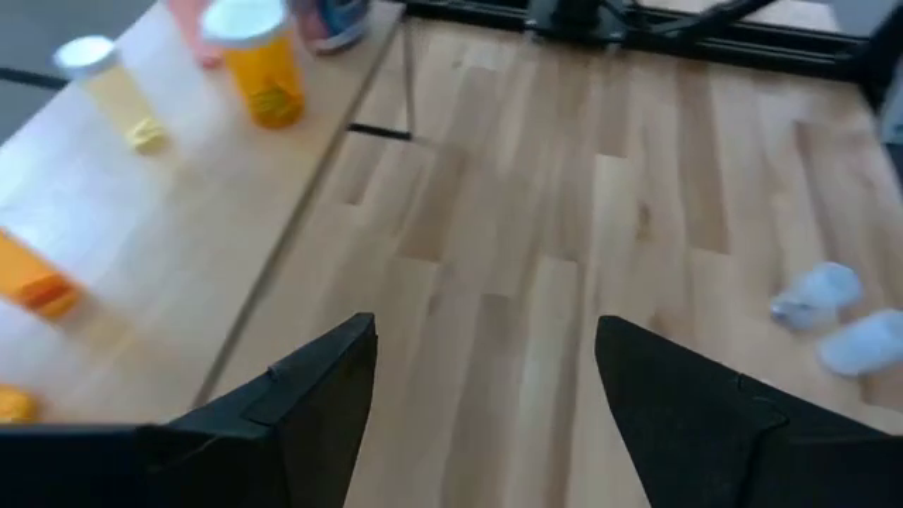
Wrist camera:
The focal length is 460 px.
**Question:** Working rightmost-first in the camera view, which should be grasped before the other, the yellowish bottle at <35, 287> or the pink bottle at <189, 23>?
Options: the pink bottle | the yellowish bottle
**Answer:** the pink bottle

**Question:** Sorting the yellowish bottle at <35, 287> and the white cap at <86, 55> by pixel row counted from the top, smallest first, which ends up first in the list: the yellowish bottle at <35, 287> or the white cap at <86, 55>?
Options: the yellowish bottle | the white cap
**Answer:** the white cap

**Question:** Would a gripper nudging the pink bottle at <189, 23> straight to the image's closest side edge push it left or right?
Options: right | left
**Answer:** left

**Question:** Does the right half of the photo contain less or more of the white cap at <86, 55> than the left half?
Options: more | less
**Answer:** less

